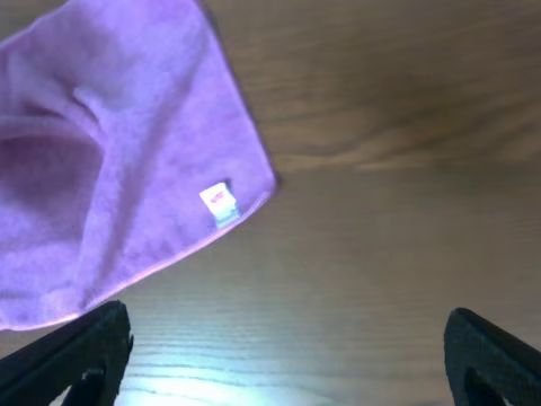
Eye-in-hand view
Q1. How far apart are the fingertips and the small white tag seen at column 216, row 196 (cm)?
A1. 22.3 centimetres.

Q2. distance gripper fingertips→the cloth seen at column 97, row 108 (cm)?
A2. 29.9 centimetres.

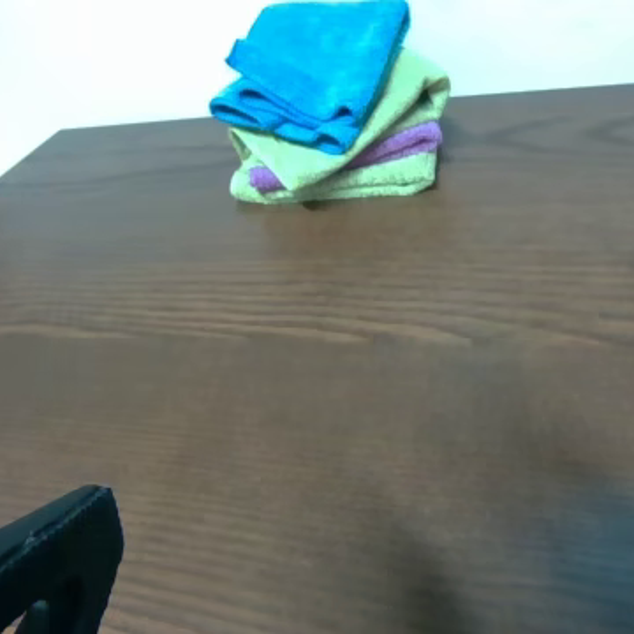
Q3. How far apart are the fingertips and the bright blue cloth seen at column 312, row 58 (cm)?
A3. 40.8 centimetres.

